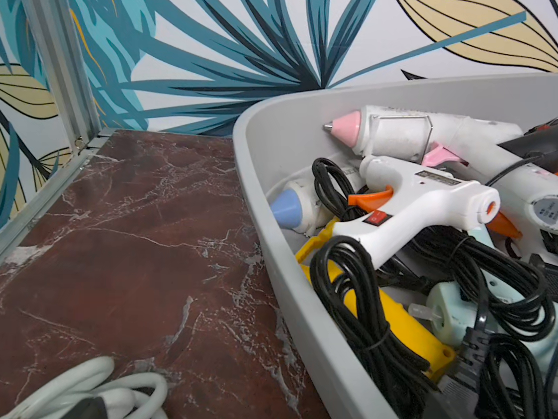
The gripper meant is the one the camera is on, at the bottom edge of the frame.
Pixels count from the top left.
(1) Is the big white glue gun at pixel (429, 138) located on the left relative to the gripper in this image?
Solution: no
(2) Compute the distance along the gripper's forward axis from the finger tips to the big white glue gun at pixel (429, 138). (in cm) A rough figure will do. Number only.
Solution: 22
